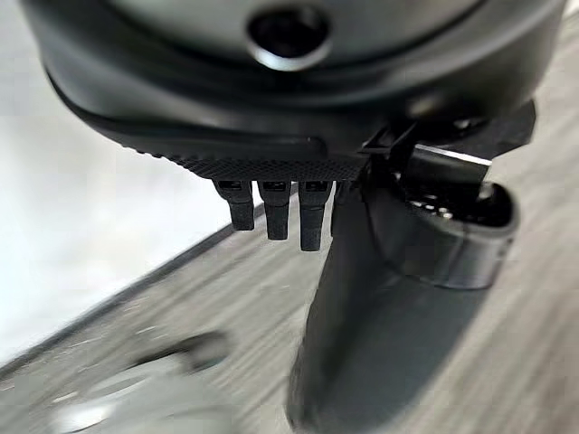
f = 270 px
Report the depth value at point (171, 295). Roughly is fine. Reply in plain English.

The estimated depth of point (171, 295) from the camera is 23 inches.

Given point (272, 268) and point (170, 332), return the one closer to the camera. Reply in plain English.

Of the two, point (272, 268) and point (170, 332), the one nearest the camera is point (170, 332).

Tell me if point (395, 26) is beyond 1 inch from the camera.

Yes.

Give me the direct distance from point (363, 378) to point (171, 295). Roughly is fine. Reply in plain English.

Measured point to point, point (363, 378) and point (171, 295) are 23 inches apart.

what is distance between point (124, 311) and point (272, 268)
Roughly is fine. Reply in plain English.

The vector from point (124, 311) to point (272, 268) has a length of 12 inches.

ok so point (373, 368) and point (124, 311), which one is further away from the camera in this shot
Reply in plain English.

Seen from the camera, of point (373, 368) and point (124, 311) the further one is point (124, 311).

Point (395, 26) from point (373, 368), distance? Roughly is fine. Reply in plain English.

Going straight from point (395, 26) to point (373, 368) covers 3 inches.

